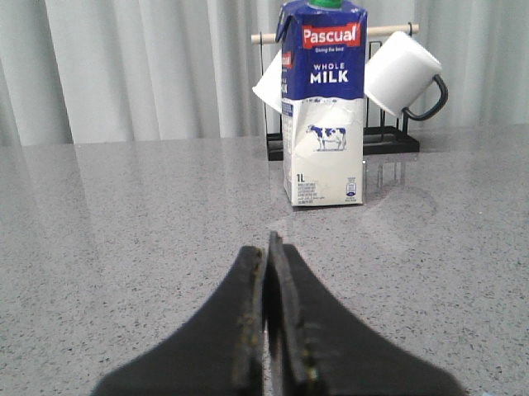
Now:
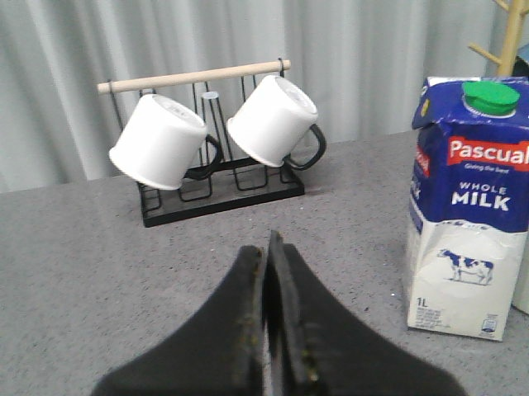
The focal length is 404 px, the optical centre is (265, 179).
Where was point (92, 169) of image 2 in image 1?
[226, 127]
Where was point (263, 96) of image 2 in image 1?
[391, 45]
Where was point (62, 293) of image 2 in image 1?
[203, 184]
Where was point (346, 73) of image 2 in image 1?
[471, 59]
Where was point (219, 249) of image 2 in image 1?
hidden
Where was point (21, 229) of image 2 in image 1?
[170, 155]
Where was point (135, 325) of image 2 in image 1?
[262, 203]
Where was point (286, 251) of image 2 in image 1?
on the gripper
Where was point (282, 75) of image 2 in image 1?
[410, 36]
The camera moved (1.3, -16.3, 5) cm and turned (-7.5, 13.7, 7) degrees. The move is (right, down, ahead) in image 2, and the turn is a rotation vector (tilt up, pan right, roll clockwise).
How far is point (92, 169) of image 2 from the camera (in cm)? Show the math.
Same point in image 1: (226, 127)
Lens distortion: small
With the camera's turn undone = (226, 127) rotated by (7.5, -13.7, -7) degrees = (112, 79)
Shift in y = 79 - 169 = -90 px
Pixels from centre = 79 - 179 = -100 px
Depth = (focal length * move down - pixels from centre * move ahead) / shift = (404 * (-16.3) - (-100) * 5) / (-90) = (-6585.2 - (-500)) / (-90) = -6085.2 / (-90) = 67.6 cm
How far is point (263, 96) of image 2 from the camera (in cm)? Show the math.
Same point in image 1: (391, 45)
Lens distortion: small
With the camera's turn undone = (391, 45) rotated by (7.5, -13.7, -7) degrees = (274, -19)
Shift in y = -19 - 96 = -115 px
Pixels from centre = -19 - 179 = -198 px
Depth = (focal length * move down - pixels from centre * move ahead) / shift = (404 * (-16.3) - (-198) * 5) / (-115) = (-6585.2 - (-990)) / (-115) = -5595.2 / (-115) = 48.7 cm
